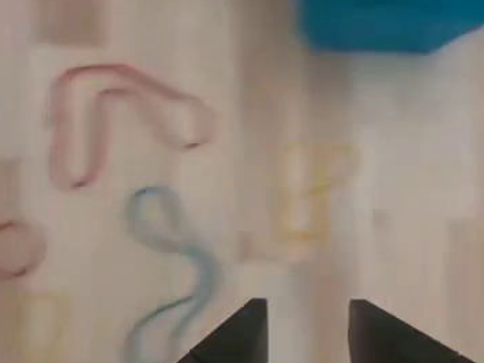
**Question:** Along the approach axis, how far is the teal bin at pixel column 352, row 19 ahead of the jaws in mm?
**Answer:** 211 millimeters.

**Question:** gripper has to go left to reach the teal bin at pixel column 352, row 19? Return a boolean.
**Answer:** false

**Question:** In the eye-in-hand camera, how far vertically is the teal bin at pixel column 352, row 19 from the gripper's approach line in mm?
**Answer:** Jog 87 millimeters up.

